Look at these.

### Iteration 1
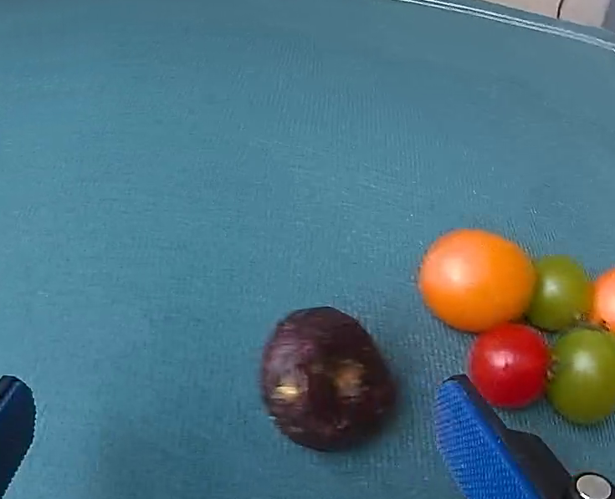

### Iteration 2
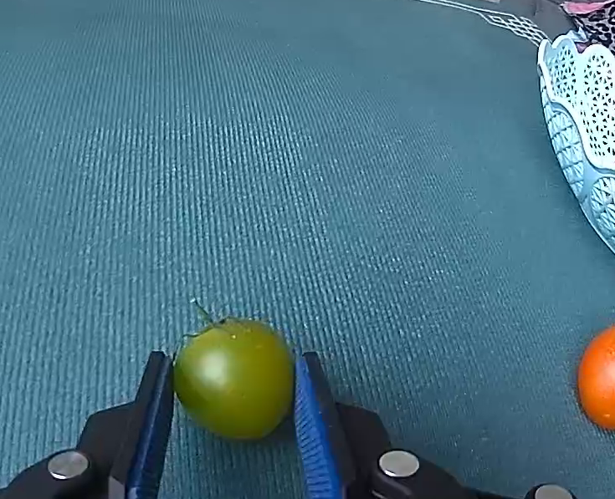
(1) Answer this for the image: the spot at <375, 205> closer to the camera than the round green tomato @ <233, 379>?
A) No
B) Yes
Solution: A
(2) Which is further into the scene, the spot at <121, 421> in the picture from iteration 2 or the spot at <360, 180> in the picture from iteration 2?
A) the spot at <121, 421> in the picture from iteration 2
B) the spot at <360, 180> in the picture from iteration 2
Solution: B
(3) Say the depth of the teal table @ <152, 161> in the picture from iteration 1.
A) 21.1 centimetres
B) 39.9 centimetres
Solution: A
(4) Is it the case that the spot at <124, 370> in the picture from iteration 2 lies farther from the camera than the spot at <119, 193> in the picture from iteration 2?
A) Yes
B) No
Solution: B
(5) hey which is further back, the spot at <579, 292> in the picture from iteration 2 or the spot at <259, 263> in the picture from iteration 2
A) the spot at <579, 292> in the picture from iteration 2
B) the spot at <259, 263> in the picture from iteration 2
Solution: A
